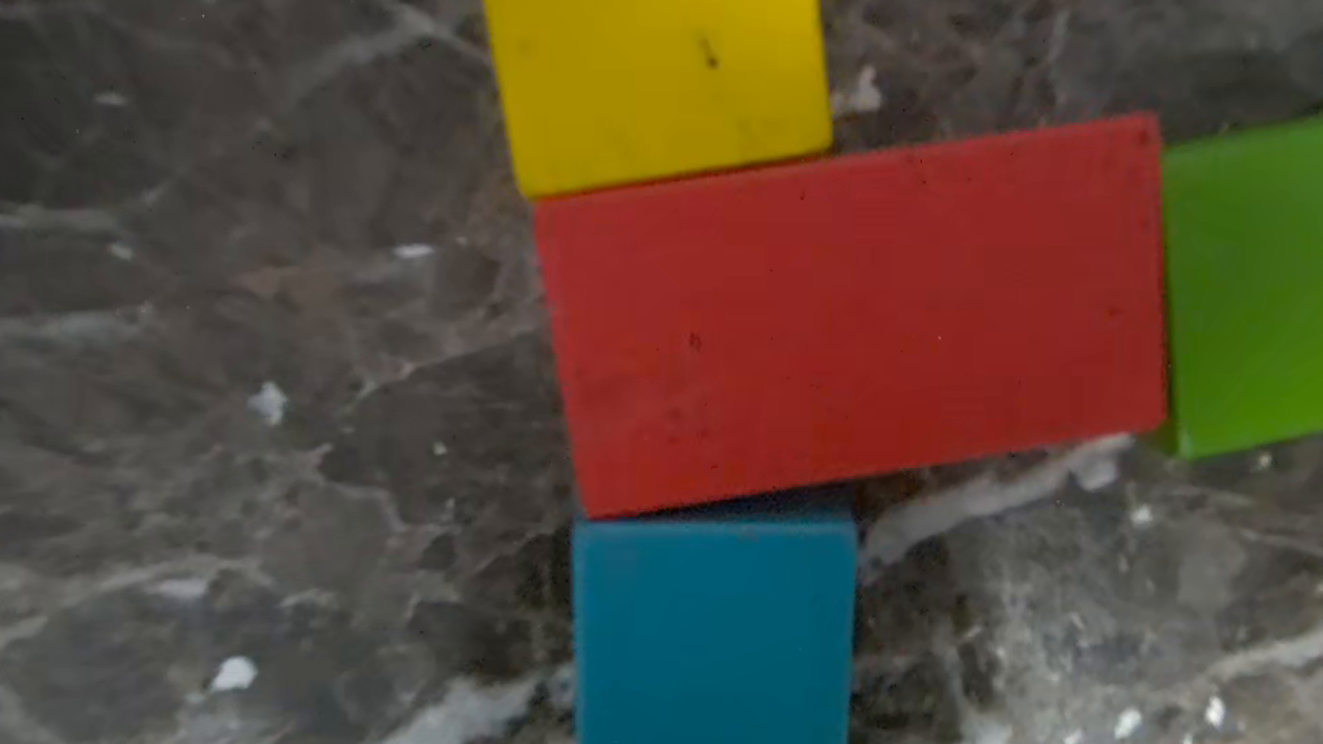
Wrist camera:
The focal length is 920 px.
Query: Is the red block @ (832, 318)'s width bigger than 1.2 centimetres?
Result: Yes
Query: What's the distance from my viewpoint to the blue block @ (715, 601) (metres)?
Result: That's 0.089 metres.
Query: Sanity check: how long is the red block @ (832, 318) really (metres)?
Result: Around 0.059 metres long.
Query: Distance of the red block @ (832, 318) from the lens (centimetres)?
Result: 8.7 centimetres.
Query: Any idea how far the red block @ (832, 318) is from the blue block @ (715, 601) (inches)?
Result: About 1.1 inches apart.
